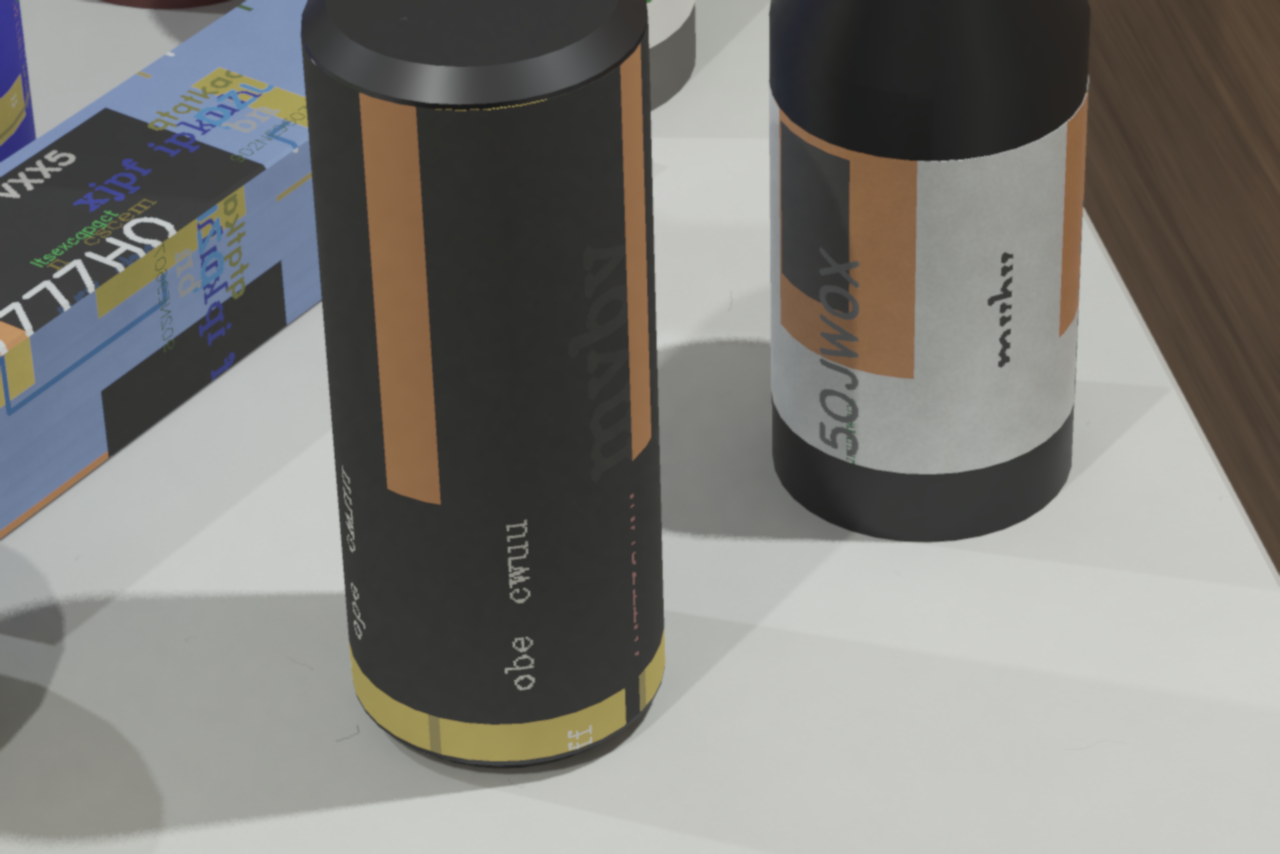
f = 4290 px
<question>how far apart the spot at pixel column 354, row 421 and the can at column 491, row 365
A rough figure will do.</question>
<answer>3cm.</answer>
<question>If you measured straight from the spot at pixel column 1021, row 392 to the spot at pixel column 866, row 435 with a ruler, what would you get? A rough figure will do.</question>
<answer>3cm.</answer>
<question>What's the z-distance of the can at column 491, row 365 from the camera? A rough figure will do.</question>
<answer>66cm.</answer>
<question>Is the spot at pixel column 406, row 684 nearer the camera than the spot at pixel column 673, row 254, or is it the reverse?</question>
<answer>The spot at pixel column 406, row 684.</answer>
